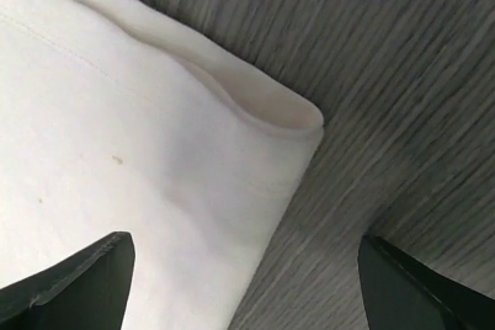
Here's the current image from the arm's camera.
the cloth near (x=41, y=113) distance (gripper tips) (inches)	4.2
